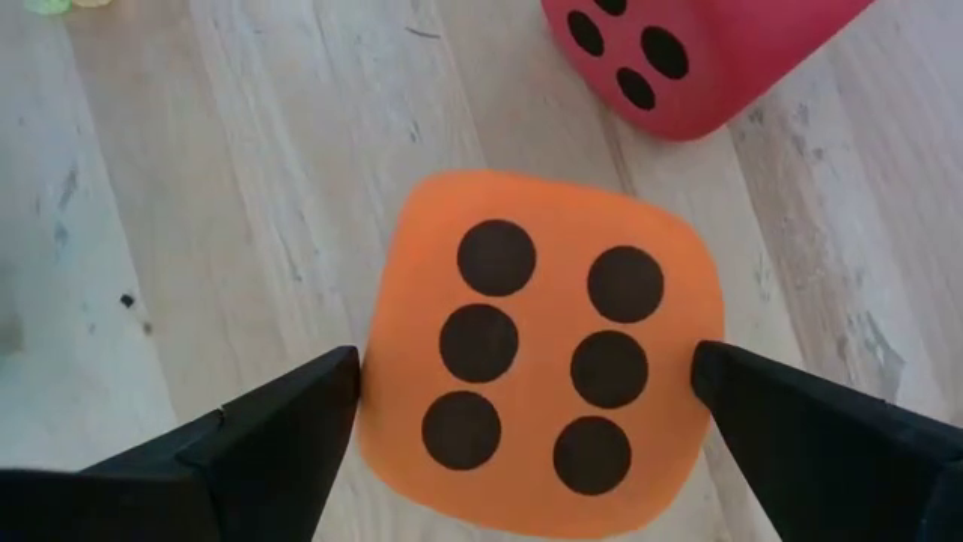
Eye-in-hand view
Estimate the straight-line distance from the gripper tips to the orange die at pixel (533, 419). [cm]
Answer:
1.4 centimeters.
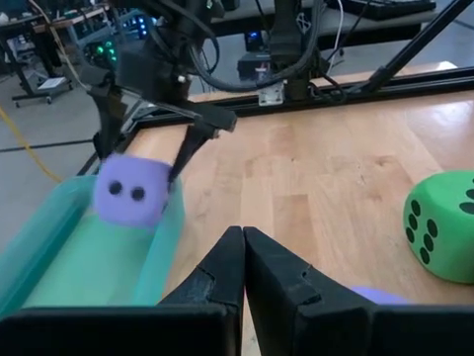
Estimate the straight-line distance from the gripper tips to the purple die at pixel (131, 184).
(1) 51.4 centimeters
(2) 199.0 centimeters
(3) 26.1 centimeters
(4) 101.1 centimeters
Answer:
(3) 26.1 centimeters
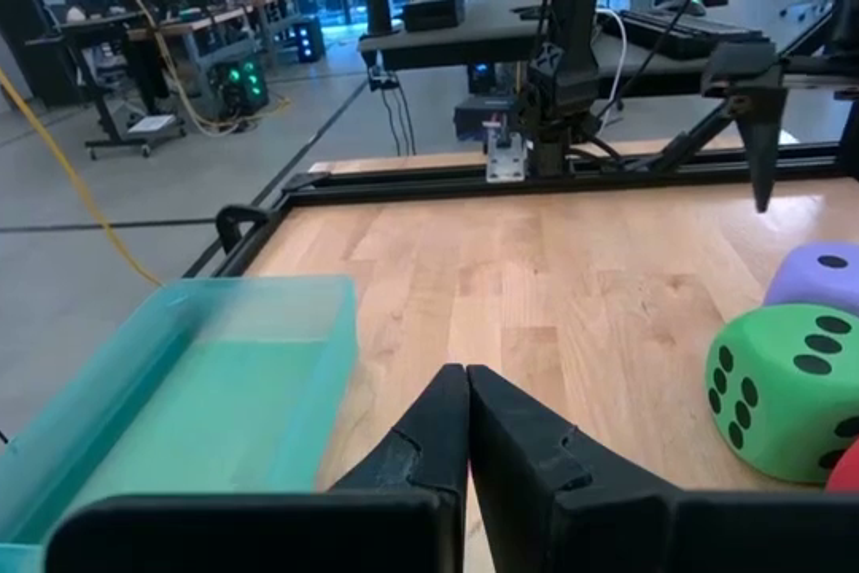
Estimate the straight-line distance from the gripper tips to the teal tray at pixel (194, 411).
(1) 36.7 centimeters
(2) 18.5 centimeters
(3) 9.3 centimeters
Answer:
(1) 36.7 centimeters
